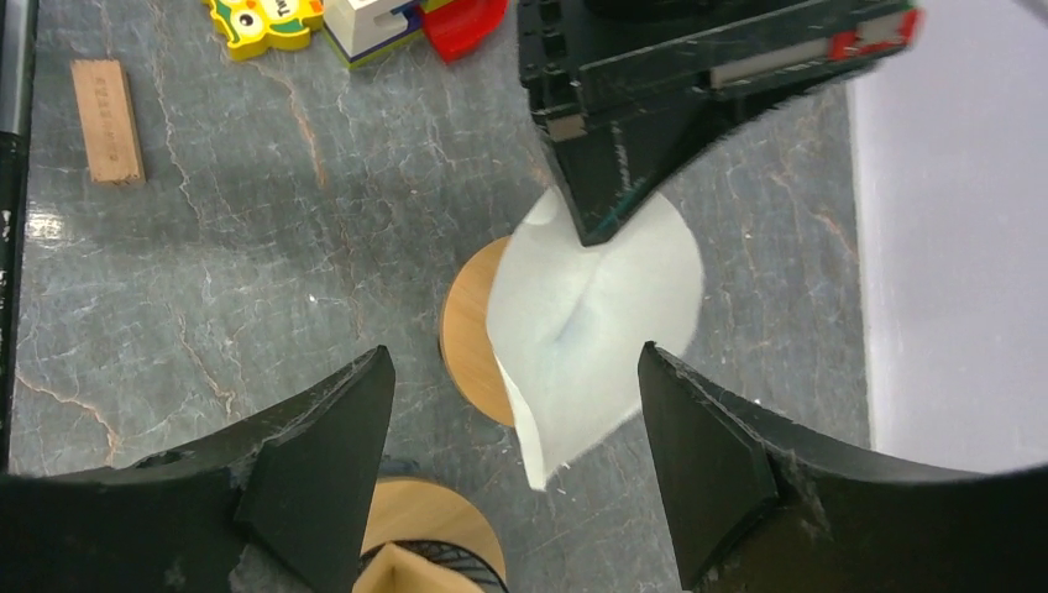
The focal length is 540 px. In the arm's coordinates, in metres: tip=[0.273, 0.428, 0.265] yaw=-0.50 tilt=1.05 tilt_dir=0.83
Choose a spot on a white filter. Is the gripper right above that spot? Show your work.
White filter: at (583, 302)
Where the gripper would land: (385, 359)
Gap right in the image: about 0.059 m
Gap up in the image: about 0.025 m
Image right, in the arm's axes = (cos(yaw), sin(yaw)) = (cos(-0.50), sin(-0.50)) = (0.878, -0.479)
Image up, in the arm's axes = (-sin(yaw), cos(yaw)) = (0.479, 0.878)
Move = gap right * image right + gap up * image up = 0.059 * (0.878, -0.479) + 0.025 * (0.479, 0.878) = (0.064, -0.006) m
Goal = tip + move = (0.273, 0.428) + (0.064, -0.006) = (0.337, 0.422) m
Length of the move = sqrt(0.064^2 + (-0.006)^2) = 0.064 m
Lined up (within 0.02 m)? 0.064 >= 0.02, so no
